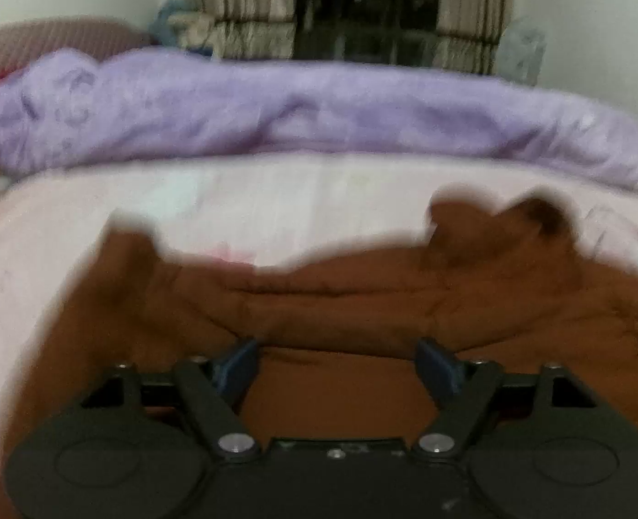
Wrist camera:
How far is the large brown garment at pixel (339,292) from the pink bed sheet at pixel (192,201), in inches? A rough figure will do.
9 in.

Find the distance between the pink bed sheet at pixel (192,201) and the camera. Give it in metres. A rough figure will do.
0.35 m.

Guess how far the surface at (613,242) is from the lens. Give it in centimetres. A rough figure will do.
29 cm.

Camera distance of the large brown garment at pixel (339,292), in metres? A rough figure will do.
0.19 m.

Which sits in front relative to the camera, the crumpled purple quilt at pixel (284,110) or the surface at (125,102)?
The crumpled purple quilt at pixel (284,110).

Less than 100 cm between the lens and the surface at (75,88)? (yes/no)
Yes.

